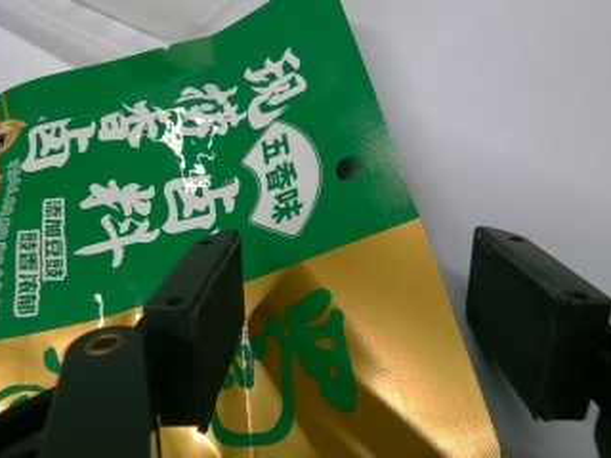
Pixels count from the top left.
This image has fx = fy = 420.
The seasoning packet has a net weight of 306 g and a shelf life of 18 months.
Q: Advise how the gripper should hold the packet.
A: Gently pinch it by an edge
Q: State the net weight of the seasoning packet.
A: 306 g
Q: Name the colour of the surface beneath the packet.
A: White or pale grey
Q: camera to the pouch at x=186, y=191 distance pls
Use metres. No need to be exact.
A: Close to 0.13 m.
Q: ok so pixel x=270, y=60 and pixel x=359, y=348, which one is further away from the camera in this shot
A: Looks like pixel x=270, y=60.
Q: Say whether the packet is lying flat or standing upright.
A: The packet is lying flat on the surface.
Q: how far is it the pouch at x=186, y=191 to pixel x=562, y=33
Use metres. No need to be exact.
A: The distance is about 0.15 m.
